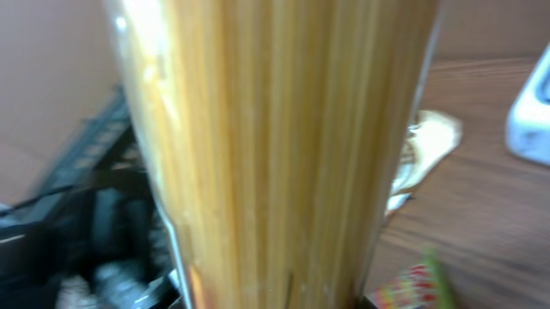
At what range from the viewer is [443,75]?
1.386 ft

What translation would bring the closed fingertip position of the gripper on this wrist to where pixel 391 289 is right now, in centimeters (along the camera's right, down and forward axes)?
(12.9, 11.4, 20.6)

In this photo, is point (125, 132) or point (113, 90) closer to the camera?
point (125, 132)

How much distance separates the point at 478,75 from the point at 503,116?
0.268 feet

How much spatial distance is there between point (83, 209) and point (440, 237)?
34.7 cm

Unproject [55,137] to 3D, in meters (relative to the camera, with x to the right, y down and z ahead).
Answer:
(-0.575, -0.041, 0.730)

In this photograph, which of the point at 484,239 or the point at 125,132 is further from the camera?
the point at 125,132

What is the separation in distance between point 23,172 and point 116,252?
0.720 meters

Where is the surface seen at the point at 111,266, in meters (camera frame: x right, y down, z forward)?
(-0.136, 0.096, 0.233)

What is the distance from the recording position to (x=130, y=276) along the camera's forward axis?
0.236 meters

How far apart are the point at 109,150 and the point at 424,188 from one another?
0.386 m

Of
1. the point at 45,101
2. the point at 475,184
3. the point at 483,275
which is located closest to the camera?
the point at 483,275

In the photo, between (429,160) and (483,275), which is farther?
(429,160)

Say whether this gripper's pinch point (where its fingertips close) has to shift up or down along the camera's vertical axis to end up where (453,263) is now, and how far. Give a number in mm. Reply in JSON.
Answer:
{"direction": "down", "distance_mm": 78}

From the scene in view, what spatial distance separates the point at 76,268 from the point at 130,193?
0.072m

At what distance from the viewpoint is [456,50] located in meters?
0.420

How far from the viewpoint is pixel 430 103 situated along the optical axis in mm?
408

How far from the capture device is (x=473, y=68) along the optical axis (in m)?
0.397

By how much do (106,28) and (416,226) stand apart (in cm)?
81.3

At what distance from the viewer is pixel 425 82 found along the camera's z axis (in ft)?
1.428

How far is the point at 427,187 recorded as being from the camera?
1.124 feet

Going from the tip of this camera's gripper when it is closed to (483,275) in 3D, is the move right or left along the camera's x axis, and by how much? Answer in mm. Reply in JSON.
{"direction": "right", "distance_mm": 201}

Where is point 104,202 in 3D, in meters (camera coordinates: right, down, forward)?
(-0.134, 0.039, 0.220)

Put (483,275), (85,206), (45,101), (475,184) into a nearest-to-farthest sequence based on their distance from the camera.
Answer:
(85,206)
(483,275)
(475,184)
(45,101)

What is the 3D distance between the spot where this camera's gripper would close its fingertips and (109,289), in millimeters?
206

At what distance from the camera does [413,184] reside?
355mm

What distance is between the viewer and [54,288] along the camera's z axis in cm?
21.8
